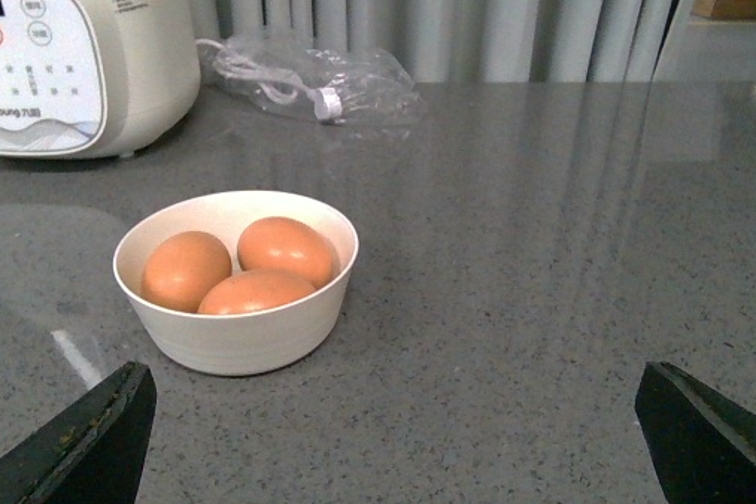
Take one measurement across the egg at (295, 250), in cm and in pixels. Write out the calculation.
True span: about 5.3 cm
Edges: (241, 236), (336, 262)
Span in the image = sqrt((336 - 241)^2 + (262 - 236)^2) = 98 px
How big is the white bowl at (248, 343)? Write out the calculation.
True span: about 10.5 cm
Edges: (120, 283), (346, 283)
Span in the image = 346 - 120 = 226 px
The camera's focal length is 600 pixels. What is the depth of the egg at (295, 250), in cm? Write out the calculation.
Depth = focal length * true span / span in the image = 600 * 5.3 / 98 = 32.4 cm
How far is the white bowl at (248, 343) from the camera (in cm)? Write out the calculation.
Depth = focal length * true span / span in the image = 600 * 10.5 / 226 = 27.9 cm
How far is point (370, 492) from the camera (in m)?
0.223
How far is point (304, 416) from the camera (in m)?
0.257
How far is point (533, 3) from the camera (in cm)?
67.5
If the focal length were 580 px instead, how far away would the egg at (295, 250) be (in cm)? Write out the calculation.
Depth = focal length * true span / span in the image = 580 * 5.3 / 98 = 31.4 cm
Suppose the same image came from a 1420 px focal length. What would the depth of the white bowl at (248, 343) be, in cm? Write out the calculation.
Depth = focal length * true span / span in the image = 1420 * 10.5 / 226 = 66.0 cm
